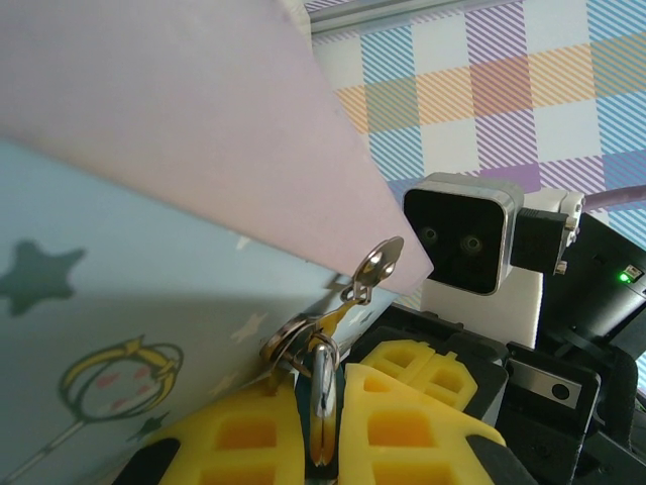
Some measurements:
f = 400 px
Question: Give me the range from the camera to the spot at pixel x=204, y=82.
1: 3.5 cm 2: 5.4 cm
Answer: 1

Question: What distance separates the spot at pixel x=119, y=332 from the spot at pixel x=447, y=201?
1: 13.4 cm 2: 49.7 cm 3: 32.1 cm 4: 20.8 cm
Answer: 1

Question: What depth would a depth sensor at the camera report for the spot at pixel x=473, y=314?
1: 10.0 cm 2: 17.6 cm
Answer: 2

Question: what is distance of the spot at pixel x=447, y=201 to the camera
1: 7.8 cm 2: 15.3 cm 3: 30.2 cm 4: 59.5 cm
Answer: 2

